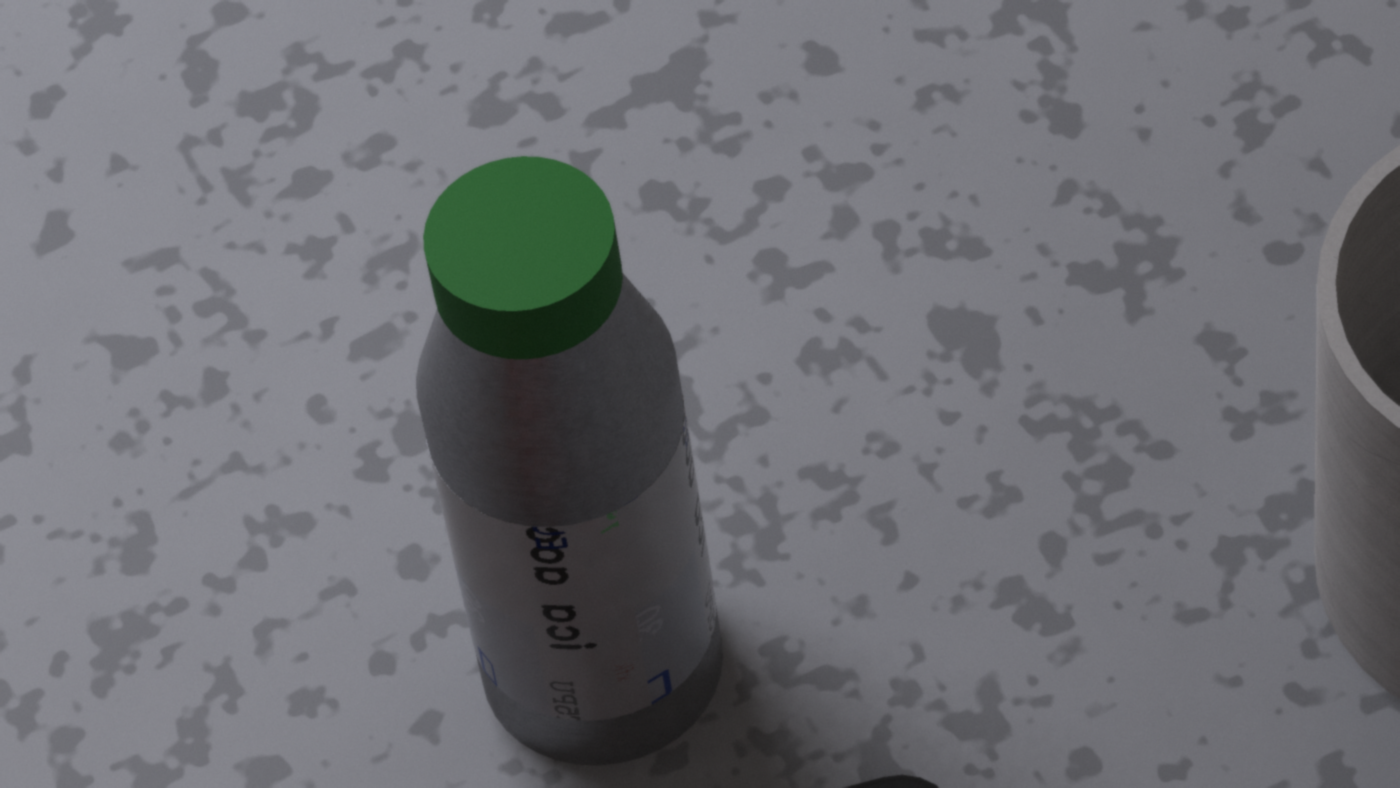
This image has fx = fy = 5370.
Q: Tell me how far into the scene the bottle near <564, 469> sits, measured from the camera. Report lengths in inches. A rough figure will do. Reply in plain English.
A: It's about 34 in away.
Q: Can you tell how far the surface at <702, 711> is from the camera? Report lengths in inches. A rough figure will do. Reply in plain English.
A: That's 37 in.
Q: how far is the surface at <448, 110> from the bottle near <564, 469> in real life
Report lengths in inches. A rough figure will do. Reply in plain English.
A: approx 7 in
